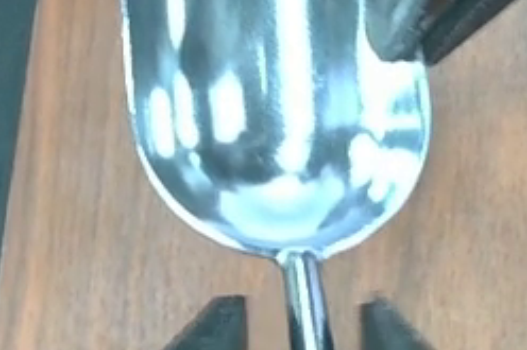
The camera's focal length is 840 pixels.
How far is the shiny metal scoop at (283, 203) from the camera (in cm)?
16.1
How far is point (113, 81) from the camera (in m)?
0.32
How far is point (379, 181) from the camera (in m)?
0.16
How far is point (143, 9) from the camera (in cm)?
17.0
